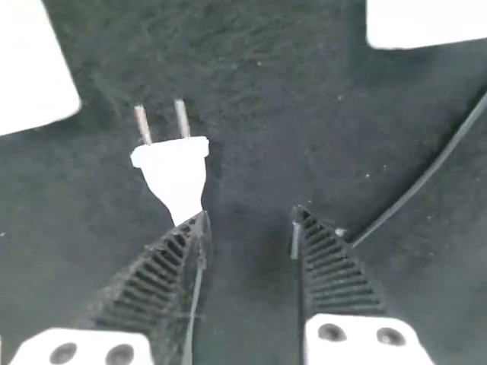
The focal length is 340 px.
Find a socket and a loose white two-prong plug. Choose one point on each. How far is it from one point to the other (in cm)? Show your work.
Socket: at (30, 68), depth ≈ 9.8 cm
Loose white two-prong plug: at (173, 171), depth ≈ 12.3 cm
Gap in the image plane ≈ 4.6 cm
Depth gap = 12.3 - 9.8 = 2.5 cm
Straight-line distance = sqrt(gap in the image plane^2 + depth gap^2) = sqrt(4.6^2 + 2.5^2) = 5.2 cm
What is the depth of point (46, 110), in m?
0.103
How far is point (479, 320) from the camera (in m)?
0.176
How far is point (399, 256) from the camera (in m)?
0.152
